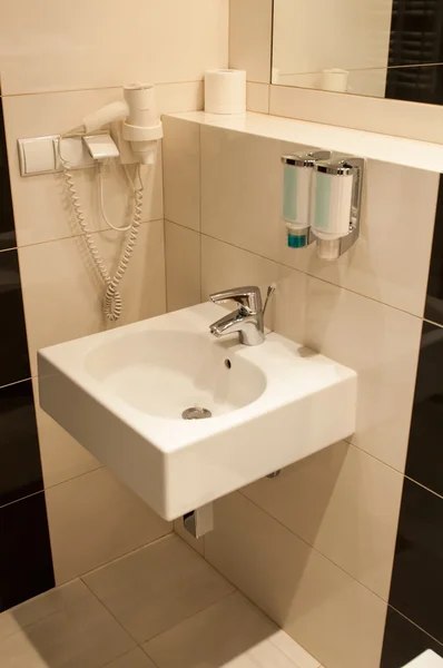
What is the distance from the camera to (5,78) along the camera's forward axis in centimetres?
163

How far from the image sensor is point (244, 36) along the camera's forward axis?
1911 mm

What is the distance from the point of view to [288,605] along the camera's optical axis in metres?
1.93

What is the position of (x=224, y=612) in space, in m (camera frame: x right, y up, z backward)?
(0.01, -0.75, -2.04)

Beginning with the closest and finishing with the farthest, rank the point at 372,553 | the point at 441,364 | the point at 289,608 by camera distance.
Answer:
the point at 441,364 → the point at 372,553 → the point at 289,608

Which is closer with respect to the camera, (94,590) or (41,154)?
(41,154)

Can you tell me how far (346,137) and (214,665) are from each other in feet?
4.25

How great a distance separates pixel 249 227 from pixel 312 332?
282mm

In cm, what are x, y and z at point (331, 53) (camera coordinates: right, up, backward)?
(26, 66, -178)

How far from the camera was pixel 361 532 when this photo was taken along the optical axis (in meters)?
1.64

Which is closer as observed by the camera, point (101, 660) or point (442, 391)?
point (442, 391)

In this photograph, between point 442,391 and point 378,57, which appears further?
point 378,57

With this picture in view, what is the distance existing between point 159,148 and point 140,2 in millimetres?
340

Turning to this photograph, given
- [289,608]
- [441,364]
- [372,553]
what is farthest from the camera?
[289,608]

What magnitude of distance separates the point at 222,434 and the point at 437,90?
0.83 metres

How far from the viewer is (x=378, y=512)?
1588mm

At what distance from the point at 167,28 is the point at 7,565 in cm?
143

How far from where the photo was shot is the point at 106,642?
1941 mm

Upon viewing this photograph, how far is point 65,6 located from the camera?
1.67 m

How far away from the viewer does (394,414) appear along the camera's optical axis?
1.50 m

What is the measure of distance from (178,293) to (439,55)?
0.88 m

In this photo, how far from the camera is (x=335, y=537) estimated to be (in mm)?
1718

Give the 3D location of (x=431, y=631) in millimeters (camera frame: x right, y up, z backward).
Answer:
(429, -608, -1549)
